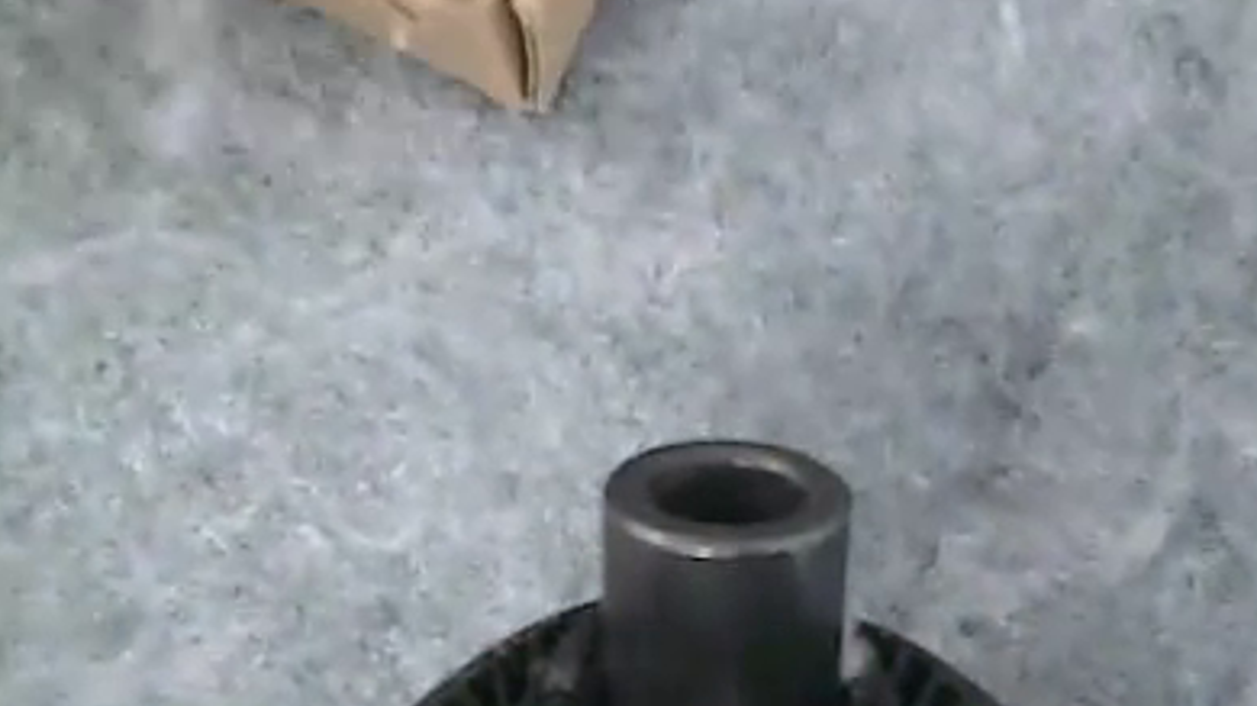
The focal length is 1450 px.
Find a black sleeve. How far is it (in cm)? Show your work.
Position in the image: (720, 662)
Edges: (607, 688), (849, 688)
Size in pixels = 849 - 607 = 242 px
True size ≈ 2.0 cm
Distance = focal length · true size / size in pixels = 1450 · 2.0 / 242 = 12.0 cm
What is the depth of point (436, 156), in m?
0.15
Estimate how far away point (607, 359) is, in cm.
15.1
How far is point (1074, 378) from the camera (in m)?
0.15
